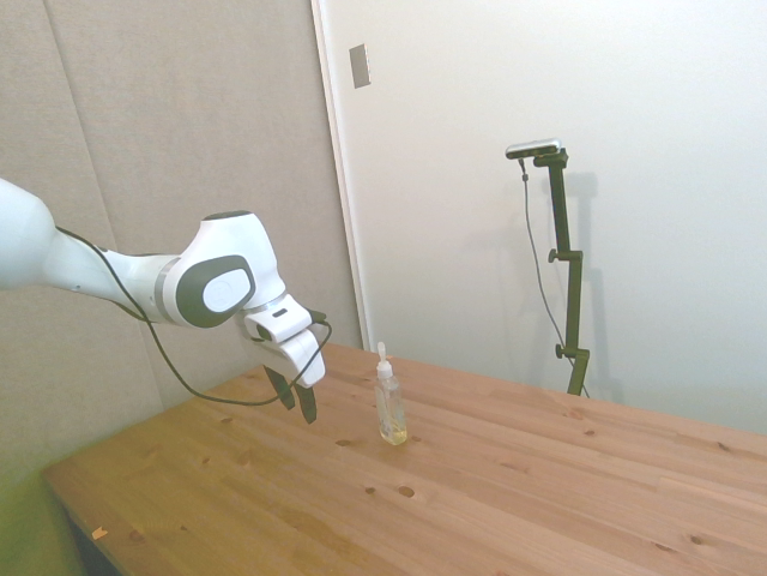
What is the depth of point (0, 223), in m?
0.412
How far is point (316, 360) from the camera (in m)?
0.676
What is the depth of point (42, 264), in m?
0.463
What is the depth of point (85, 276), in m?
0.579
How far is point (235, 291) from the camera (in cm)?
61.0
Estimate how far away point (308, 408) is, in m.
0.745
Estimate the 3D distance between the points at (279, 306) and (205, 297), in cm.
12.5
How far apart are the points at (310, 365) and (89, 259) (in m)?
0.307
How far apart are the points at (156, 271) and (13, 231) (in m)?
0.193
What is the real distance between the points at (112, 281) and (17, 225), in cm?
19.4
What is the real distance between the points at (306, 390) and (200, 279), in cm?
24.9
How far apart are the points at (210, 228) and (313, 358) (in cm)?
22.3
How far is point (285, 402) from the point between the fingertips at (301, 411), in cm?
3.6
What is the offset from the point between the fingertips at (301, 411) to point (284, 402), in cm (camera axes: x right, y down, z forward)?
-3.1, -1.0, 1.6
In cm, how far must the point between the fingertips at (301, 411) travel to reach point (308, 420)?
4.3
